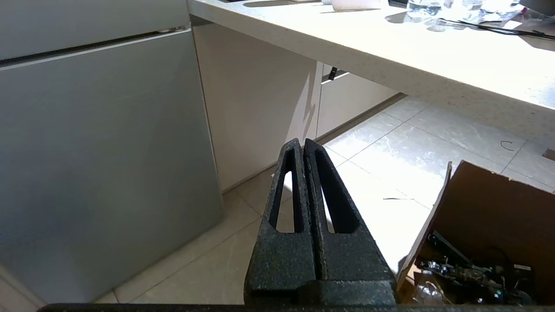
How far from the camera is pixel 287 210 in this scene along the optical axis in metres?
1.242

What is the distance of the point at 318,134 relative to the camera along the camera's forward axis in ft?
5.647

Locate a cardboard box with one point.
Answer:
(485, 208)
